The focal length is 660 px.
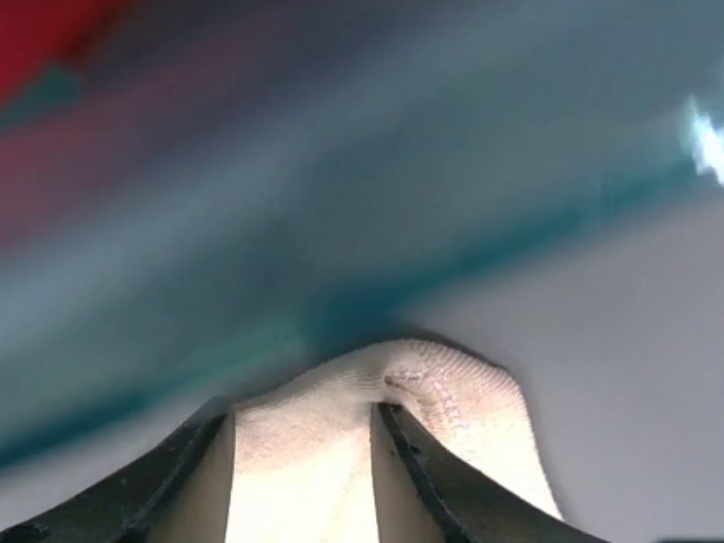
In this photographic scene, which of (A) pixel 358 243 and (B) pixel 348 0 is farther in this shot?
(A) pixel 358 243

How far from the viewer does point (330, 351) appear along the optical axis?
0.468 feet

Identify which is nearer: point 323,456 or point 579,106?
point 579,106

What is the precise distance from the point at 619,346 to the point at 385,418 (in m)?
0.053

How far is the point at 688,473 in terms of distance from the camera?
15.7 cm

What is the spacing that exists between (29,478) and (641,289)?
0.508 feet

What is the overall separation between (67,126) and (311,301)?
0.189 feet

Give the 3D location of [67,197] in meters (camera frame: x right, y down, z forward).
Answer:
(-0.058, -0.014, 0.126)

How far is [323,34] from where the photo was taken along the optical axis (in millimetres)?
112

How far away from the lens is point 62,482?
0.534 ft

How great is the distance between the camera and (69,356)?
0.474 feet

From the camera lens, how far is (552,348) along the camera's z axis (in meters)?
0.141

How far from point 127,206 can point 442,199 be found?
0.061 metres

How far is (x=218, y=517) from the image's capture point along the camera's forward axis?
115 millimetres

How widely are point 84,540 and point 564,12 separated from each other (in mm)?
104

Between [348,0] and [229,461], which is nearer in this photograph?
[348,0]

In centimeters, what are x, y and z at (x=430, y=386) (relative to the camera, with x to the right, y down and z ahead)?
(1.5, 2.5, 14.2)

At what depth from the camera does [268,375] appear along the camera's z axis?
0.146m

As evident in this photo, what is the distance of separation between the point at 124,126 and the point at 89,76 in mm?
10

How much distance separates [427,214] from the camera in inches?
5.00

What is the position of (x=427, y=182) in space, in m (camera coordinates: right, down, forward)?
(0.012, -0.016, 0.124)
